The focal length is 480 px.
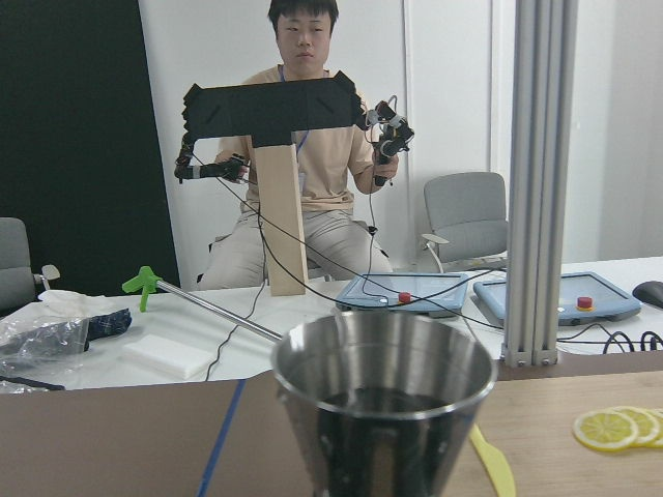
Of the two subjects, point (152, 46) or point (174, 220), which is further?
point (174, 220)

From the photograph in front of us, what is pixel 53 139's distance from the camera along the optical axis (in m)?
2.31

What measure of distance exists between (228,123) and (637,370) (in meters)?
0.97

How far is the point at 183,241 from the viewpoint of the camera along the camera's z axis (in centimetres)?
255.5

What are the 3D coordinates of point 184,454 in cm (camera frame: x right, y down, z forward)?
(-16.4, 22.7, 53.8)

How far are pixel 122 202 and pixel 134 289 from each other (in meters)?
1.29

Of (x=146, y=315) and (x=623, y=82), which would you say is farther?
(x=623, y=82)

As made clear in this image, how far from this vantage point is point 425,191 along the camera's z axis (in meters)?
2.37

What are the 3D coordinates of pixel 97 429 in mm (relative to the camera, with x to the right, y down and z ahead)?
(-290, 220, 595)

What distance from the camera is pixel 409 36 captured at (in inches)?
92.13

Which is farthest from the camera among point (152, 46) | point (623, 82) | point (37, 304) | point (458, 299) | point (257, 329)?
point (623, 82)

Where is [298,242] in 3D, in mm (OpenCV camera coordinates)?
(-87, -22, 1260)

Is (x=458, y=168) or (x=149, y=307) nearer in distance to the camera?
(x=149, y=307)

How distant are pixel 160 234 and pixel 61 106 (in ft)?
2.46

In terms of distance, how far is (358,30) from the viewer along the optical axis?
2.33m

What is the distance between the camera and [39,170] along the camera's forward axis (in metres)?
2.34

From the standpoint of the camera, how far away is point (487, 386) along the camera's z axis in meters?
0.25

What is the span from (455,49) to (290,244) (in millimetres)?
1653

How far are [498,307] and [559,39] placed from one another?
62.4 centimetres

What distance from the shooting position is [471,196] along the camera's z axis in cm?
242.4

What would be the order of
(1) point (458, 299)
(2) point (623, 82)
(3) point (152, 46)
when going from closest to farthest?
(1) point (458, 299) → (3) point (152, 46) → (2) point (623, 82)

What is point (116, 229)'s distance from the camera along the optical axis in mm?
2438

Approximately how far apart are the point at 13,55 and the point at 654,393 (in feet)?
8.87
